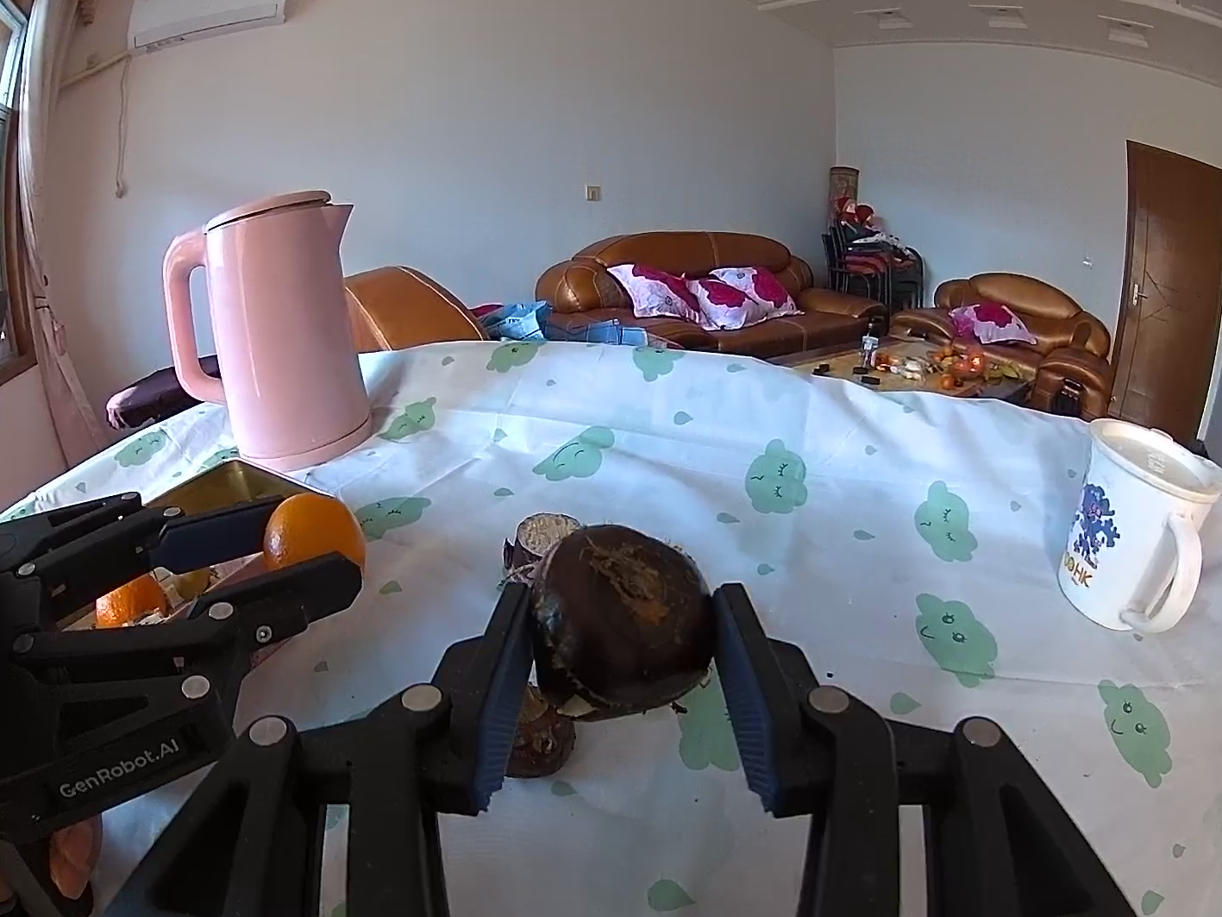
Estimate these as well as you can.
[request] In a camera frame with z pointing forward, is the z-offset from the dark brown round fruit at (621, 607) to the pink kettle negative or positive?
[reply] Positive
[request] If the photo were flipped vertically, which side would the pink kettle be on, left or right?
[reply] Left
[request] If the pink kettle stays put and the dark brown round fruit at (621, 607) is nudged sideways toward it, is the dark brown round fruit at (621, 607) nudged left or right?
[reply] Left
[request] If a robot cleared objects in order of distance from the camera, nearest first, would the dark brown round fruit at (621, 607) be cleared before the pink kettle?
[reply] Yes
[request] Cutting away the image from the top down, is the pink kettle gone before the dark brown round fruit at (621, 607)?
[reply] Yes
